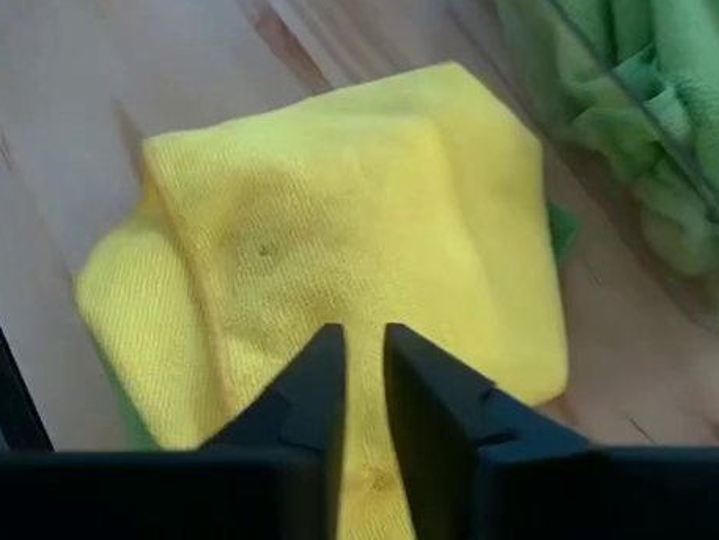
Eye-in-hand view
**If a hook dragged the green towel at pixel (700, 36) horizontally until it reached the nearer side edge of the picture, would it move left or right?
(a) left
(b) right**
b

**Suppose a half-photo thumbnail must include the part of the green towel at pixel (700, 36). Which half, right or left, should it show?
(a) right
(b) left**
a

